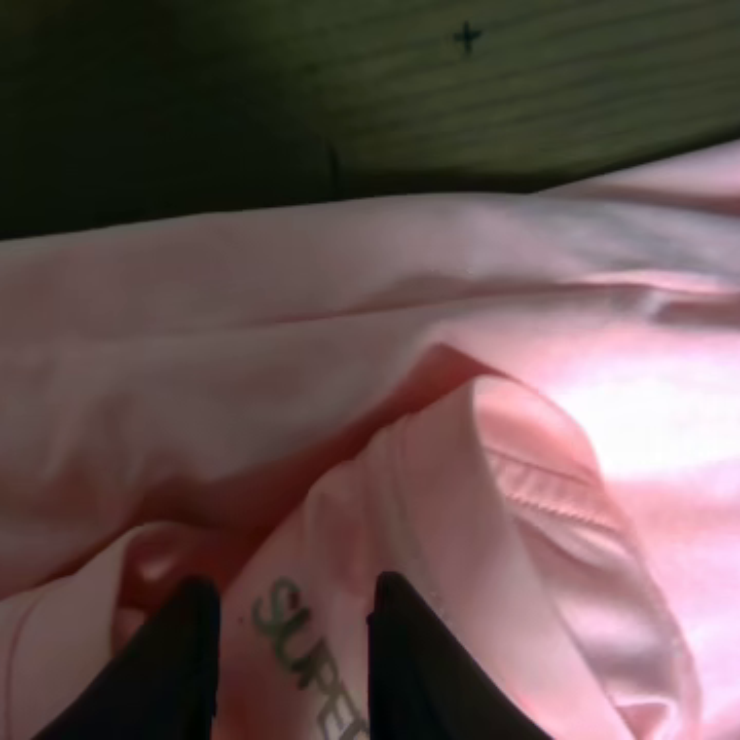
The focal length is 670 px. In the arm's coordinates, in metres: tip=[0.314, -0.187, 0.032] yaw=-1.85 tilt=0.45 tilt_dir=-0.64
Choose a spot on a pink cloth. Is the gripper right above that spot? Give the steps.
Pink cloth: pixel (560, 401)
Going straight down, the gripper lands at: (267, 589)
Offset right in the image ≈ 0.058 m
Offset up in the image ≈ 0.028 m
Image right, in the arm's axes = (cos(yaw), sin(yaw)) = (cos(-1.85), sin(-1.85)) = (-0.276, -0.961)
Image up, in the arm's axes = (-sin(yaw), cos(yaw)) = (0.961, -0.276)
Move = offset right × image right + offset up × image up = 0.058 × (-0.276, -0.961) + 0.028 × (0.961, -0.276) = (0.011, -0.063) m
New position = tip + move = (0.314, -0.187) + (0.011, -0.063) = (0.325, -0.250) m
Distance to move = √(0.011² + (-0.063)²) = 0.064 m
Lined up (within 0.02 m)? 0.064 ≥ 0.02, so no
